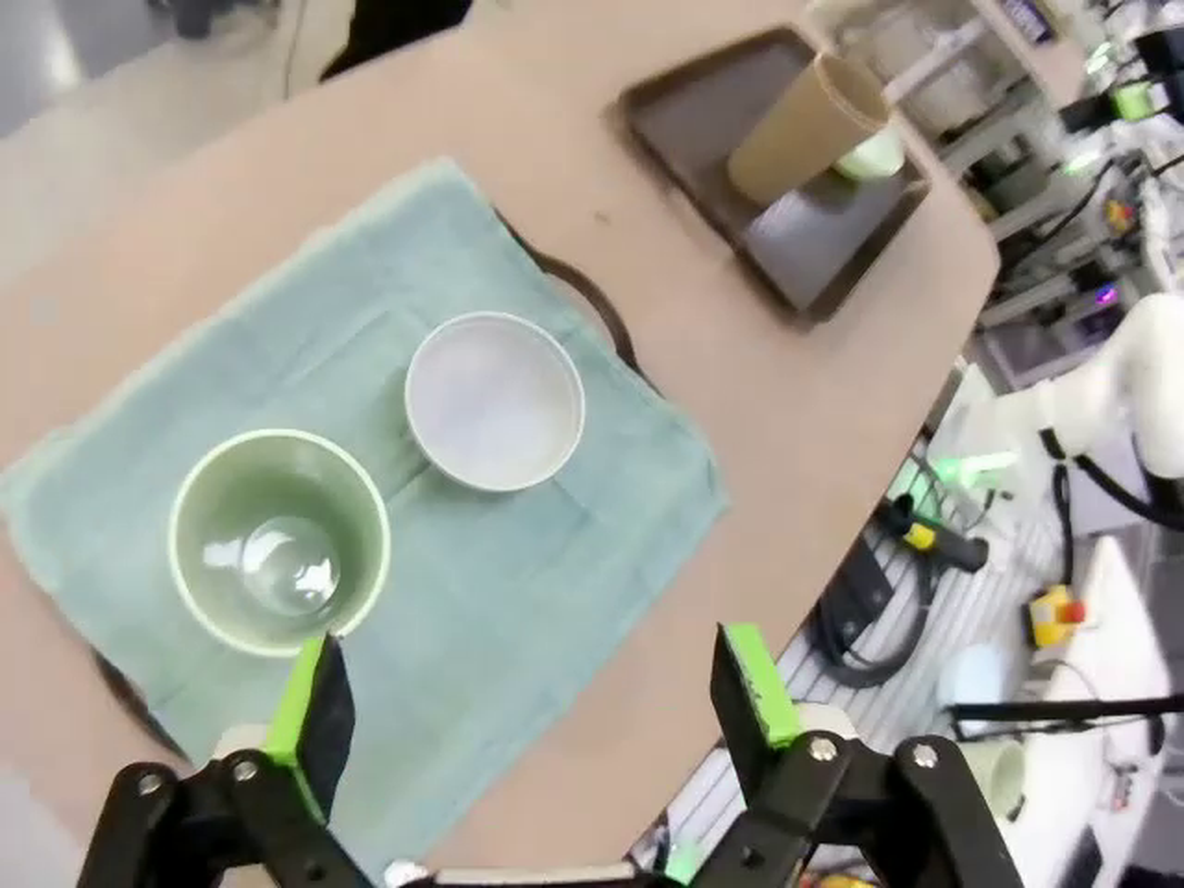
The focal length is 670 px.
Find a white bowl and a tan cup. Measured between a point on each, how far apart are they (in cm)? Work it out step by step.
White bowl: pixel (494, 393), depth: about 44.7 cm
Tan cup: pixel (833, 106), depth: about 46.6 cm
Gap across the image: about 35.7 cm
Depth gap = 46.6 - 44.7 = 1.9 cm
Distance = sqrt(gap across the image^2 + depth gap^2) = sqrt(35.7^2 + 1.9^2) = 35.8 cm
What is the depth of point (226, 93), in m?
1.313
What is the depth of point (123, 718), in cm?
32.2
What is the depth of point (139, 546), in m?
0.343
